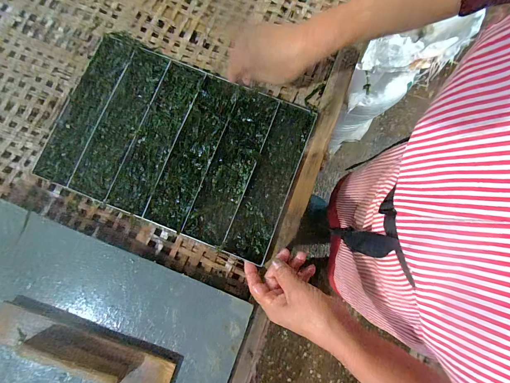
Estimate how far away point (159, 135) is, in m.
0.401
